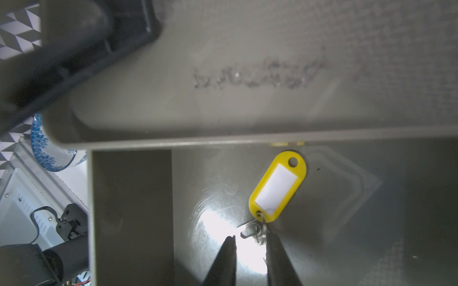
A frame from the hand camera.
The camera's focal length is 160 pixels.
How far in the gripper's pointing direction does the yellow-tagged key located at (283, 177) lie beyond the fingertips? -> 2.6 centimetres.
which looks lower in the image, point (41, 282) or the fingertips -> Point (41, 282).
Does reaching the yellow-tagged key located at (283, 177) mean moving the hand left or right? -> Right.
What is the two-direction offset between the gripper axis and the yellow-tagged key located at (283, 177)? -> 2.9 centimetres right, then 2.2 centimetres up.
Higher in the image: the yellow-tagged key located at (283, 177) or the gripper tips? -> The yellow-tagged key located at (283, 177).
